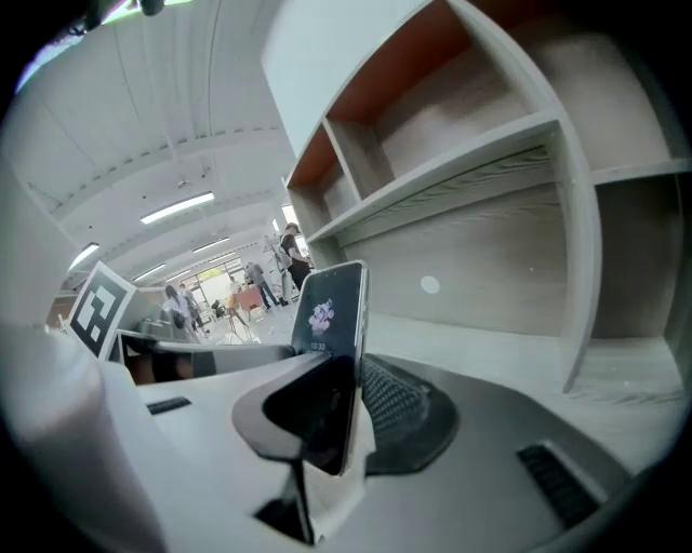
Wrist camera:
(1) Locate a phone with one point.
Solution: (328,325)
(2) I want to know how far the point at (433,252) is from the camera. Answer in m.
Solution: around 0.344m
